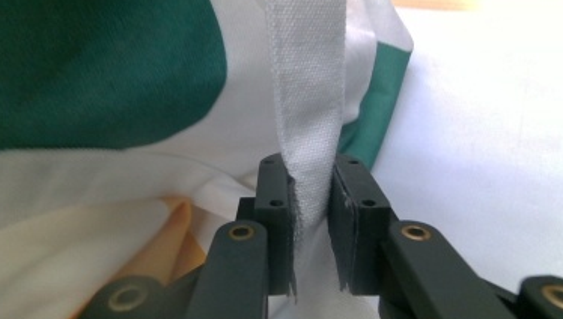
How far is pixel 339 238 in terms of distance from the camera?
87 millimetres

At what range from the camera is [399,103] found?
0.730 ft

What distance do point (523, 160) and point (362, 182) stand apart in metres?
0.142

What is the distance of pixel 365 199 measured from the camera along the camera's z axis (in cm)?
7.8

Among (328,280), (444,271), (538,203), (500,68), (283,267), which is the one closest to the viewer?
(444,271)

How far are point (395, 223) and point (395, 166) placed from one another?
0.395 ft

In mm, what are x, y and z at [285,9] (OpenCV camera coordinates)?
(1, -34, 74)

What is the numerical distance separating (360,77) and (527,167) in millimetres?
101

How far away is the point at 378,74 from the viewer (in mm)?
208

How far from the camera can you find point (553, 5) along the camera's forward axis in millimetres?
306

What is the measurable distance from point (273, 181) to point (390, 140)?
0.442 feet

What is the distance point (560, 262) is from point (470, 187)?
48 millimetres

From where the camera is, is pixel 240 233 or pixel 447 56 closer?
pixel 240 233

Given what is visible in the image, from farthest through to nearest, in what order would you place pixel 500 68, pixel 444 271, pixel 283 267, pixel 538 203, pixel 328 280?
pixel 500 68 → pixel 538 203 → pixel 328 280 → pixel 283 267 → pixel 444 271

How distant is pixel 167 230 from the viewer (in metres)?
0.161

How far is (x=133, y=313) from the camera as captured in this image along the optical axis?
5.3cm

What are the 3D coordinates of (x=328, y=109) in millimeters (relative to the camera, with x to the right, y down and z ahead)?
(13, -14, 89)

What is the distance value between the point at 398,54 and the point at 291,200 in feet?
0.534

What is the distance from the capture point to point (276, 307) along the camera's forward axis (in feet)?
0.457

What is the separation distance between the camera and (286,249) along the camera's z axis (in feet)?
0.259

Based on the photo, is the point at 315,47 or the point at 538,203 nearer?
the point at 315,47

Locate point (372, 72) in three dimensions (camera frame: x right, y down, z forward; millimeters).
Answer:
(57, -55, 206)

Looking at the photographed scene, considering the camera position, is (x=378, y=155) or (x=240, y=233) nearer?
(x=240, y=233)
